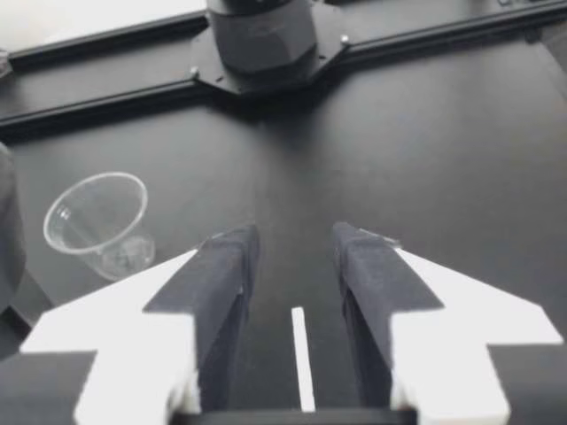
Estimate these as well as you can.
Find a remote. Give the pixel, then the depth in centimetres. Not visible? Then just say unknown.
unknown
Find the cup. Give the pixel, then the depth in centimetres. Not visible? Then just say unknown.
(97,220), 54.2cm
Please report the distance between the lens and the strip. [centimetres] Answer in a sentence. Not visible? Then just say unknown.
Along the camera's viewing axis, the strip is 43.7cm out.
